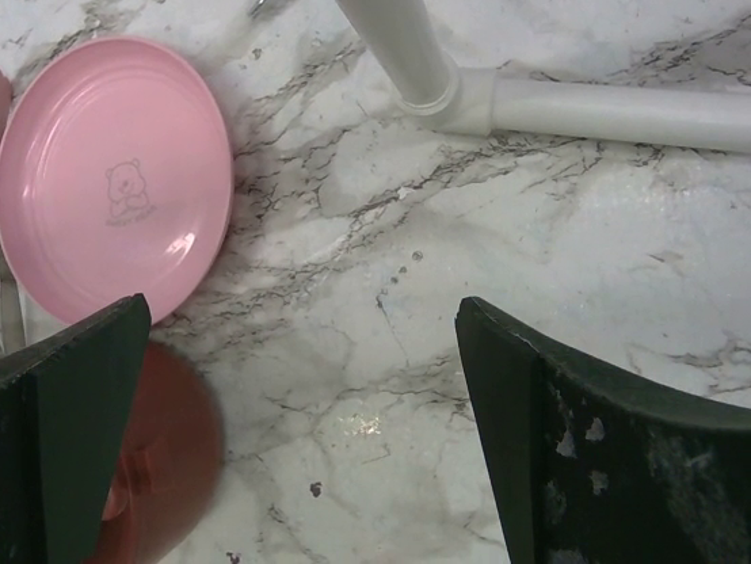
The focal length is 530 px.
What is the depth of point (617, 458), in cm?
6.9
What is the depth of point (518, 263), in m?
0.286
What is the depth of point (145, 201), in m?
0.368
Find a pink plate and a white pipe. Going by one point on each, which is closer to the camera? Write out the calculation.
Pink plate: pixel (114, 174), depth: about 37.8 cm
White pipe: pixel (667, 117), depth: about 23.8 cm
Comparison: 23.8 < 37.8
Closer to the camera: white pipe
